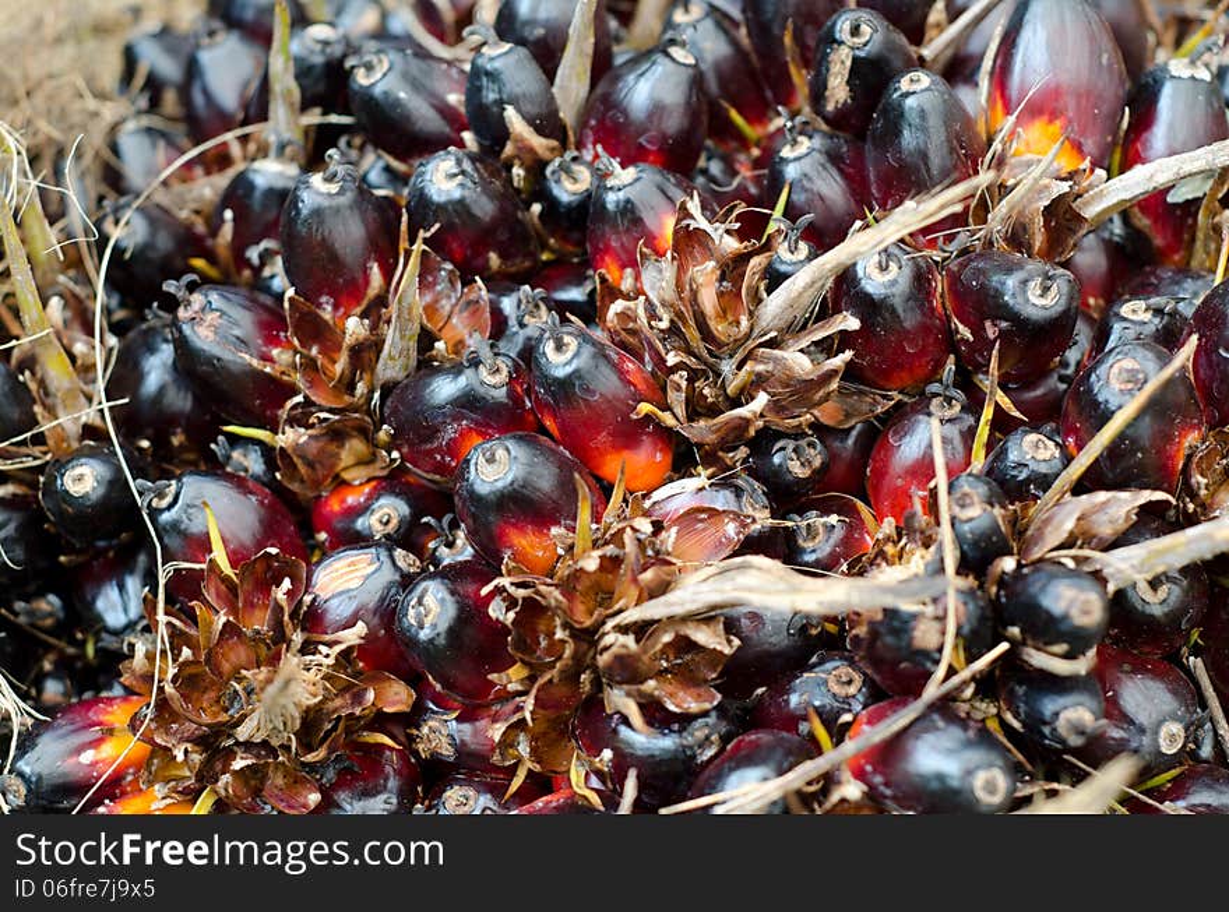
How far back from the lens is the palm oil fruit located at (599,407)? 0.379m.
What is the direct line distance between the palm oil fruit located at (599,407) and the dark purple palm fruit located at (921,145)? 0.090m.
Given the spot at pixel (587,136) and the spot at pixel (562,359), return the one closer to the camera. The spot at pixel (562,359).
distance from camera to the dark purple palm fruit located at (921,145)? 0.400m.
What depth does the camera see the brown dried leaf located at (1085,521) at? 0.348m.
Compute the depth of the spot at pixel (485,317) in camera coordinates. 0.420m.
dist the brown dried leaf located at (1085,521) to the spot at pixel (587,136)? 0.158m.
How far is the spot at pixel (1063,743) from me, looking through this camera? 0.341m.
